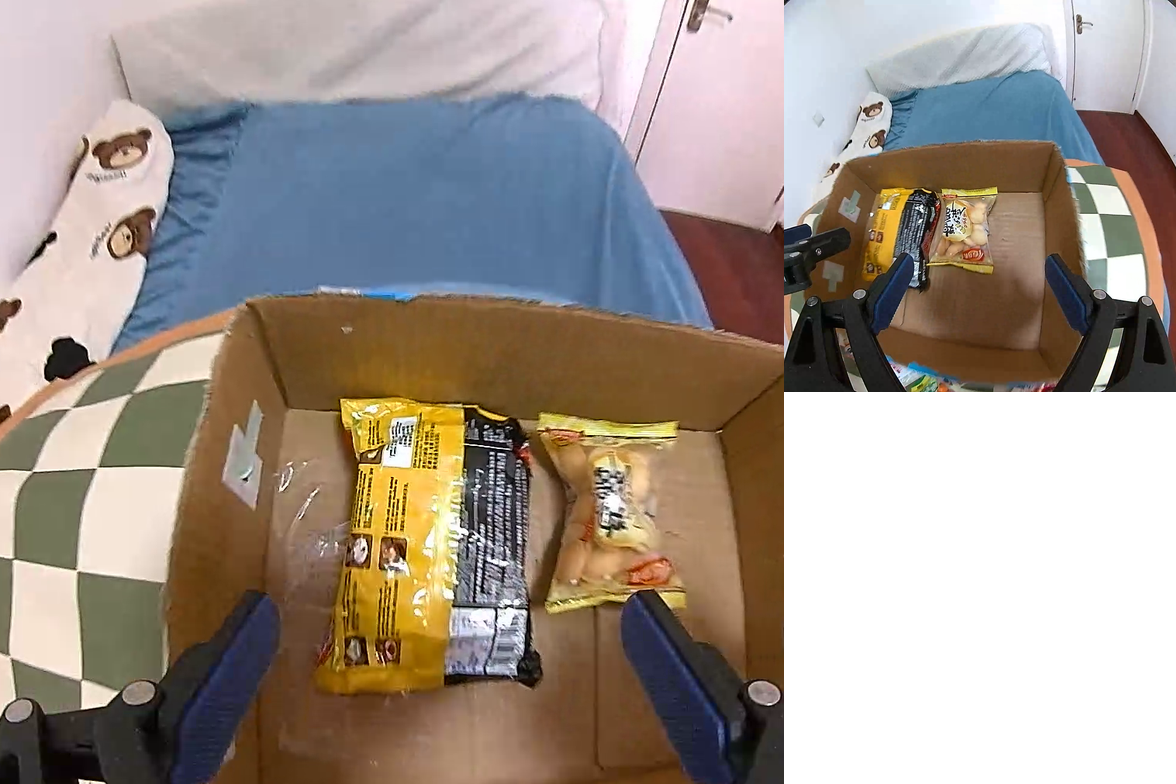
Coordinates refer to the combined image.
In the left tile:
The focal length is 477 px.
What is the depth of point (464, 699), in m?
0.23
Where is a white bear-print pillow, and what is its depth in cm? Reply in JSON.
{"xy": [88, 237], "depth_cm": 72.5}
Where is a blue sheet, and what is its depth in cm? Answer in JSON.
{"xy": [414, 198], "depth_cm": 89.4}
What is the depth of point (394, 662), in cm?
21.5
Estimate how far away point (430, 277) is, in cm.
80.8
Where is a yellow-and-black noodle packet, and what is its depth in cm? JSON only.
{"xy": [438, 548], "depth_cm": 22.4}
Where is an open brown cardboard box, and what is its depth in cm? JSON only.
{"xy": [507, 353], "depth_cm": 23.5}
